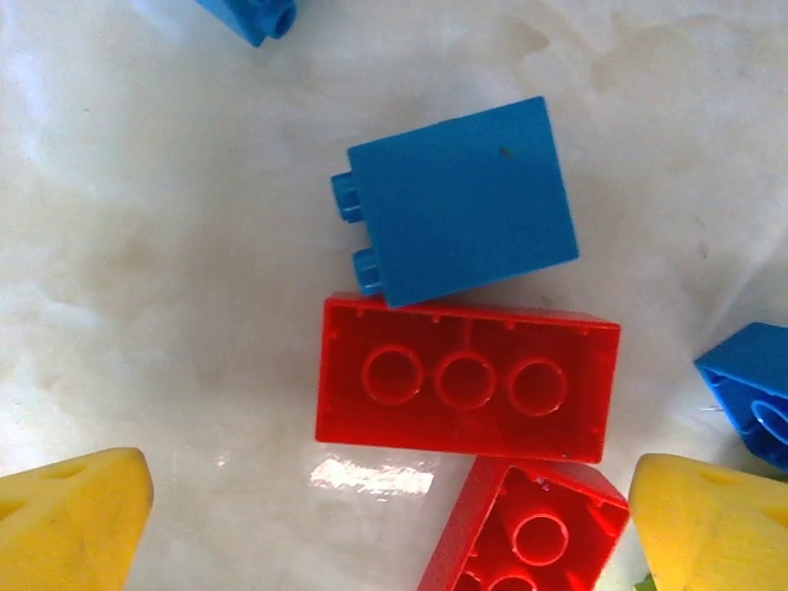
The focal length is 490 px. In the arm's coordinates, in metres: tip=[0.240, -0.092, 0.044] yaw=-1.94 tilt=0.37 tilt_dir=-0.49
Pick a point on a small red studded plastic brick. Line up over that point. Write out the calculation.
Small red studded plastic brick: pixel (427, 376)
Going straight down, the gripper lands at: (387, 448)
Gap right in the image: about 0.009 m
Gap up in the image: about 0.016 m
Image right, in the arm's axes = (cos(yaw), sin(yaw)) = (cos(-1.94), sin(-1.94)) = (-0.361, -0.933)
Image up, in the arm's axes = (-sin(yaw), cos(yaw)) = (0.933, -0.361)
Move = gap right * image right + gap up * image up = 0.009 * (-0.361, -0.933) + 0.016 * (0.933, -0.361) = (0.012, -0.014) m
Target = tip + move = (0.240, -0.092) + (0.012, -0.014) = (0.252, -0.106) m
Length of the move = sqrt(0.012^2 + (-0.014)^2) = 0.018 m
Lined up already (within 0.02 m)? 0.018 < 0.02, so yes
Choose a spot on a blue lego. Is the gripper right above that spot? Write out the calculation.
Blue lego: pixel (458, 197)
Going straight down, the gripper lands at: (387, 448)
Gap right in the image: about 0.013 m
Gap up in the image: about 0.053 m
Image right, in the arm's axes = (cos(yaw), sin(yaw)) = (cos(-1.94), sin(-1.94)) = (-0.361, -0.933)
Image up, in the arm's axes = (-sin(yaw), cos(yaw)) = (0.933, -0.361)
Move = gap right * image right + gap up * image up = 0.013 * (-0.361, -0.933) + 0.053 * (0.933, -0.361) = (0.045, -0.031) m
Target = tip + move = (0.240, -0.092) + (0.045, -0.031) = (0.285, -0.123) m
Length of the move = sqrt(0.045^2 + (-0.031)^2) = 0.055 m
Lined up (within 0.02 m)? 0.055 >= 0.02, so no
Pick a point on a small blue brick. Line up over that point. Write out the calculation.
Small blue brick: pixel (248, 21)
Going straight down, the gripper lands at: (387, 448)
Gap right in the image: about -0.031 m
Gap up in the image: about 0.094 m
Image right, in the arm's axes = (cos(yaw), sin(yaw)) = (cos(-1.94), sin(-1.94)) = (-0.361, -0.933)
Image up, in the arm's axes = (-sin(yaw), cos(yaw)) = (0.933, -0.361)
Move = gap right * image right + gap up * image up = -0.031 * (-0.361, -0.933) + 0.094 * (0.933, -0.361) = (0.099, -0.005) m
Target = tip + move = (0.240, -0.092) + (0.099, -0.005) = (0.339, -0.097) m
Length of the move = sqrt(0.099^2 + (-0.005)^2) = 0.099 m
Lined up already (within 0.02 m)? 0.099 >= 0.02, so no
